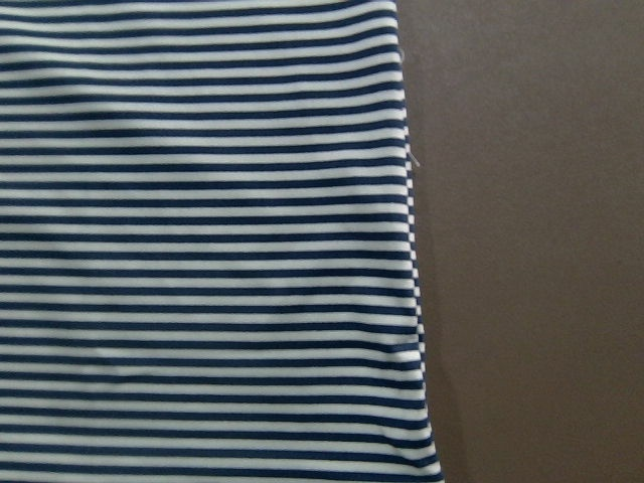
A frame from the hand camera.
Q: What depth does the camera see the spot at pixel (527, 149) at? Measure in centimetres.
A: Its depth is about 16.7 cm.
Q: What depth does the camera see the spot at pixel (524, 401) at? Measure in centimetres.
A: Its depth is about 16.3 cm.
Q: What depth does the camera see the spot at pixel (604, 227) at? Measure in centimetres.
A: Its depth is about 16.5 cm.
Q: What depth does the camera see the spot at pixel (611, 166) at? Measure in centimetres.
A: Its depth is about 16.6 cm.
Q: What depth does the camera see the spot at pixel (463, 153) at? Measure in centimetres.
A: Its depth is about 16.8 cm.
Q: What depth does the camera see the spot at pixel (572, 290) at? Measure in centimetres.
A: Its depth is about 16.5 cm.
